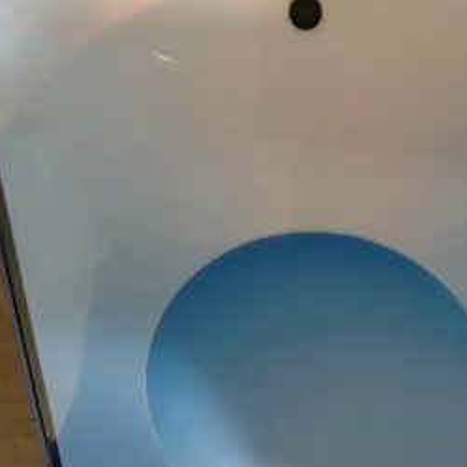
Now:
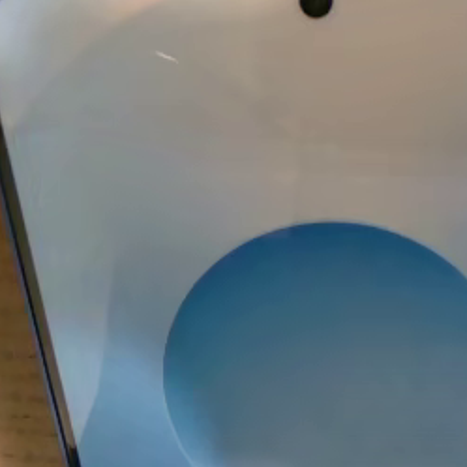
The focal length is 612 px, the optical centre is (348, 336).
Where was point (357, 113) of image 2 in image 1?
[369, 119]
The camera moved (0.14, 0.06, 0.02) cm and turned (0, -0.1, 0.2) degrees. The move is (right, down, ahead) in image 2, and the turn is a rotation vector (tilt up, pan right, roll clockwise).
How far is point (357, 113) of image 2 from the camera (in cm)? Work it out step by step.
Match in image 1: (369, 119)
Lens distortion: small
With the camera's turn undone = (369, 119) rotated by (0, 0.1, -0.2) degrees = (369, 119)
Parallax in x = 369 - 357 = 12 px
Pixels from centre = 369 - 348 = 21 px
Depth = (focal length × move right - pixels from centre × move ahead) / parallax = (612 × 0.14 - 21 × 0.02) / 12 = (85.68 - 0.42) / 12 = 85.26 / 12 = 7.1 cm
